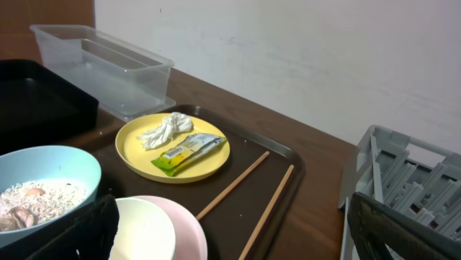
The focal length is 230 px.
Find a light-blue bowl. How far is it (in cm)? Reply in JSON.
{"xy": [53, 162], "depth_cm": 28.4}
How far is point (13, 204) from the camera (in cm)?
24.1
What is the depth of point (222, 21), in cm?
63.9
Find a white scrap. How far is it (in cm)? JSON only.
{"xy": [176, 123], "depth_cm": 43.6}
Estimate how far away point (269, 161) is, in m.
0.43
